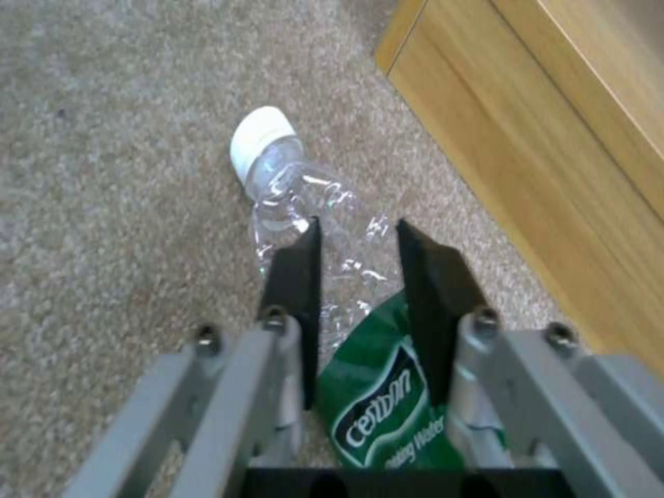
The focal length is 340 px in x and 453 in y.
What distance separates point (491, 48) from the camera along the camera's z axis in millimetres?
203

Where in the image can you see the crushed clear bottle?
(326, 235)

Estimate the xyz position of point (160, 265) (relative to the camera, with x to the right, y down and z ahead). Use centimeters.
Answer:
(-7.2, 0.5, 14.1)

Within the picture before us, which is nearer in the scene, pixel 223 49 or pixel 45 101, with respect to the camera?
pixel 45 101

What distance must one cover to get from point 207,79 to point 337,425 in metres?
0.15

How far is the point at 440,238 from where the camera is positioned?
0.22 meters

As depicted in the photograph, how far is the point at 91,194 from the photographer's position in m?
0.14

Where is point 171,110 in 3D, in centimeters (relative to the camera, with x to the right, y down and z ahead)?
(-8.1, -5.3, 16.9)

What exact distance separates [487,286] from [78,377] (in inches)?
8.55

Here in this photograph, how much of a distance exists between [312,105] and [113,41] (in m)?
0.11

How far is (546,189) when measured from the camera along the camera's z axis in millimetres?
215

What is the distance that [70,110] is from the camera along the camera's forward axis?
148 millimetres

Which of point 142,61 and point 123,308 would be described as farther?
point 142,61

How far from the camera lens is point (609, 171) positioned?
190mm

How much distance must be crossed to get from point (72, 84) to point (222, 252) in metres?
0.09

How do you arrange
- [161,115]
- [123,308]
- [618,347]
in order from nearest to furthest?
[123,308] < [161,115] < [618,347]

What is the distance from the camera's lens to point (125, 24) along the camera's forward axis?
0.575 feet

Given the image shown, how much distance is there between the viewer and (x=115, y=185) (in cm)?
14.5
